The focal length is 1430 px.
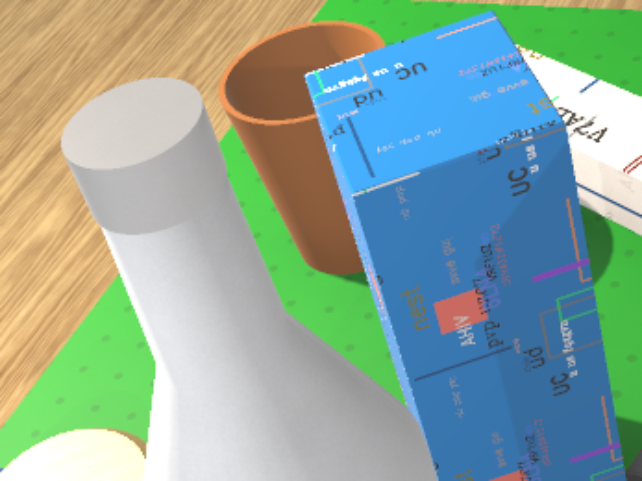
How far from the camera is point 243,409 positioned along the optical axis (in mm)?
318

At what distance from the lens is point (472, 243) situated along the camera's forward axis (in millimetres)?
445

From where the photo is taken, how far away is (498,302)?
1.515 feet

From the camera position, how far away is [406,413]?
36.1 centimetres

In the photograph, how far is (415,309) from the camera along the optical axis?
0.456 m

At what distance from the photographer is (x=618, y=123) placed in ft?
2.227

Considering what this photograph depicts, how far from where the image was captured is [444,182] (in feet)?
1.405

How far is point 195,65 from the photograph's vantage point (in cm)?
229.1
